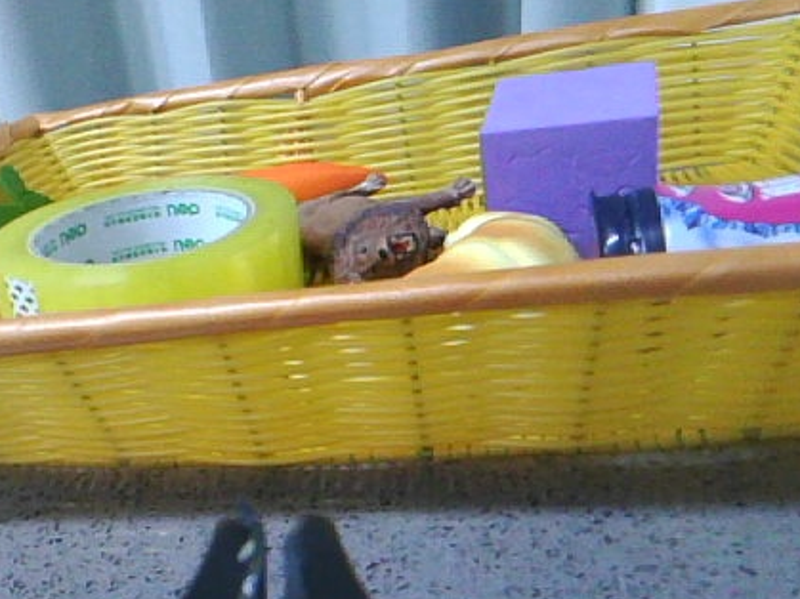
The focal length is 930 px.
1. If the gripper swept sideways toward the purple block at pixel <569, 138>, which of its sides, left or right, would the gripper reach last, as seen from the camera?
Right.
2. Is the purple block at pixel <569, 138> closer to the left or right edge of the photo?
Right.
